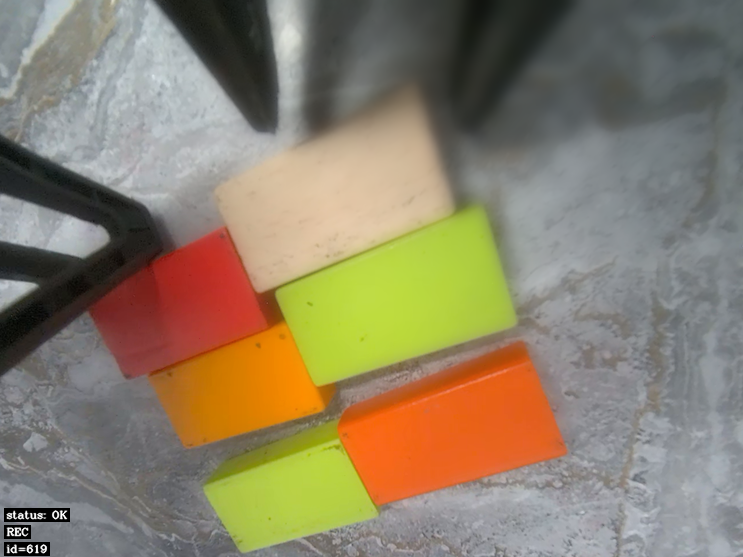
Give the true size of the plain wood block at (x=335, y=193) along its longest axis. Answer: About 5.4 cm
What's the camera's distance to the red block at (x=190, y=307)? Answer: About 10.7 cm
